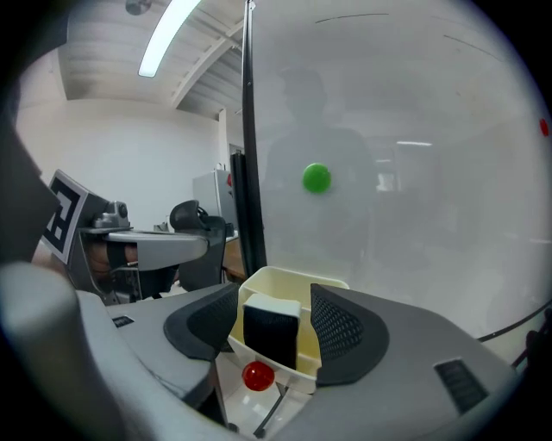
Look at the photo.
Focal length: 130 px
closer one? the spot at 214,201 / the spot at 224,105
=> The spot at 214,201
please estimate depth for the spot at 302,262
=> About 7.2 in
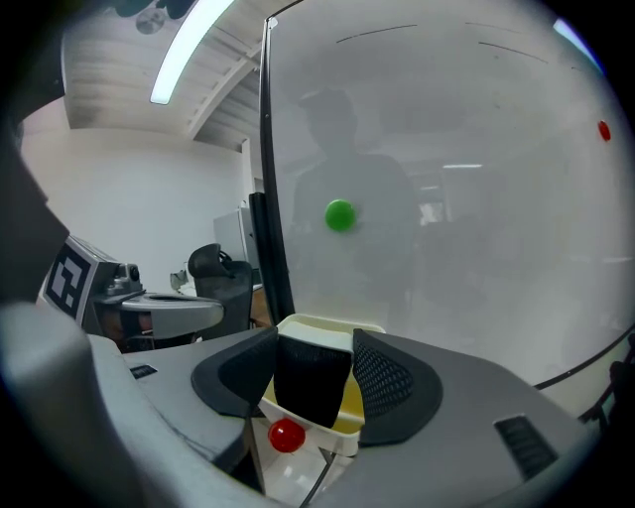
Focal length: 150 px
closer one? the spot at 265,314 / the spot at 353,136
=> The spot at 353,136
please estimate depth for the spot at 358,176
=> About 5.7 in
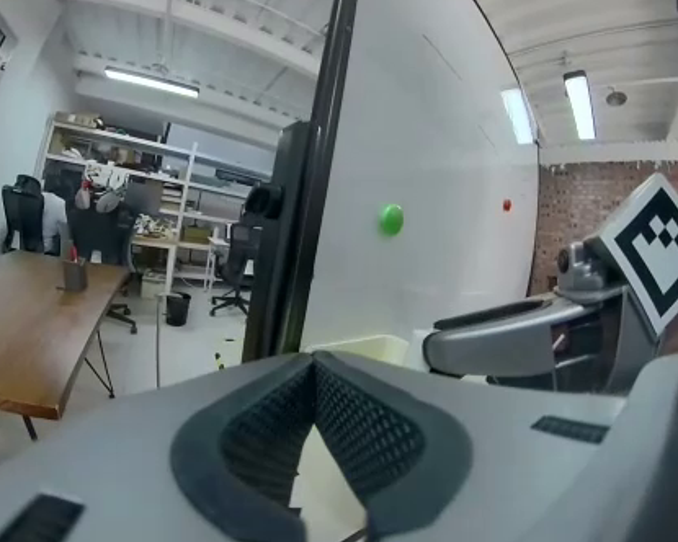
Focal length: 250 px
closer one? the spot at 352,46 / the spot at 288,46
=> The spot at 352,46
please estimate depth for the spot at 126,85
=> About 96.5 in
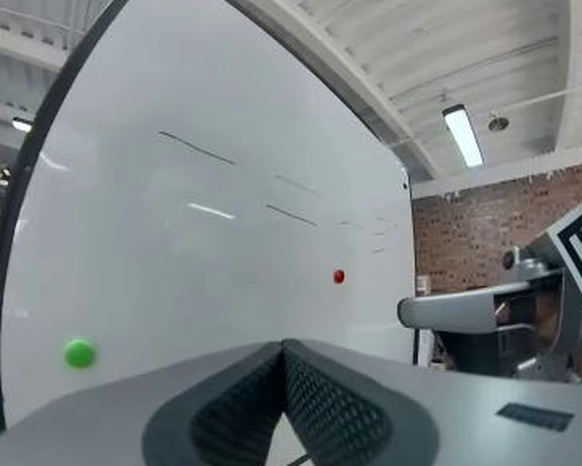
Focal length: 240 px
closer one? the spot at 97,222 / the spot at 446,278
=> The spot at 97,222
please estimate depth for the spot at 137,257
=> About 10.7 in
